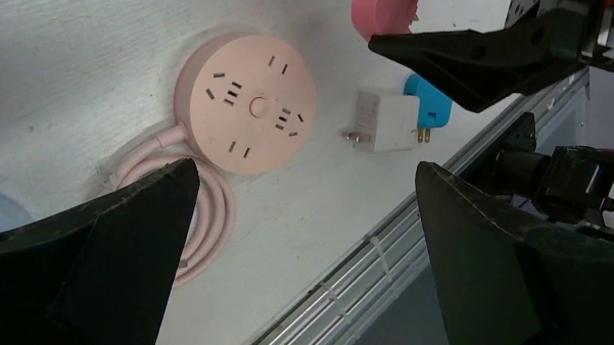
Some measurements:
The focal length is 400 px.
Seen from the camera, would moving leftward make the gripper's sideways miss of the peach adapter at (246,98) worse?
no
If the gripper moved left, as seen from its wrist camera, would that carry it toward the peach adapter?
yes
